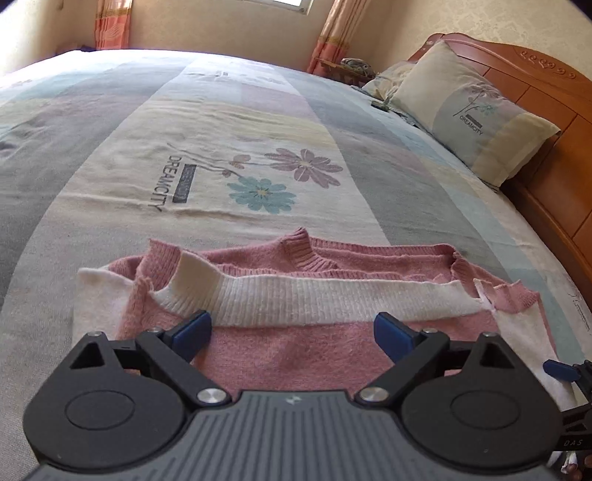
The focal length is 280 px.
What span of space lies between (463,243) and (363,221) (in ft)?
0.578

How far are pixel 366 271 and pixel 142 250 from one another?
0.609 feet

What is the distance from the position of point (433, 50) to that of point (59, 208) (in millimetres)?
1296

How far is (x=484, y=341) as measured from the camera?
0.245ft

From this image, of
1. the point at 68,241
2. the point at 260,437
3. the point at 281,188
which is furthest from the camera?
the point at 281,188

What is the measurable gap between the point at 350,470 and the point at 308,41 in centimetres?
257.8

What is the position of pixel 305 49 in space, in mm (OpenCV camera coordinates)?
(111, -1723, 1906)

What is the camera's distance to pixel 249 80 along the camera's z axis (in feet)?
2.211

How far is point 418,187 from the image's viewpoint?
17.32 inches

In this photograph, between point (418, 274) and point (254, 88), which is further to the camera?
point (254, 88)

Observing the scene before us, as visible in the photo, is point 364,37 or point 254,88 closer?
point 254,88

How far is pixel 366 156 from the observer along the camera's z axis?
45.1 centimetres

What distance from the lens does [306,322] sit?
6.47 inches

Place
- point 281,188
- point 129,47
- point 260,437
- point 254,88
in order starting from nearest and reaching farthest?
point 260,437 → point 281,188 → point 254,88 → point 129,47

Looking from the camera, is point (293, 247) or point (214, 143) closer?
point (293, 247)

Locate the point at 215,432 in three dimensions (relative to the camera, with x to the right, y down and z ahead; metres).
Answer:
(-0.016, 0.038, 0.047)

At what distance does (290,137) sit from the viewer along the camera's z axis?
1.379 feet

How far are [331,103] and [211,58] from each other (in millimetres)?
590

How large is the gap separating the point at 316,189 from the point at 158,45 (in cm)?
238.6

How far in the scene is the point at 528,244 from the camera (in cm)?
48.7

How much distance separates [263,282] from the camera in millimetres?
178

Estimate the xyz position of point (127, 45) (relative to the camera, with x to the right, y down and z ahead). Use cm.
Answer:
(-135.7, -167.8, 147.7)

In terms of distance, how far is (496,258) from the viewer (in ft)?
1.179
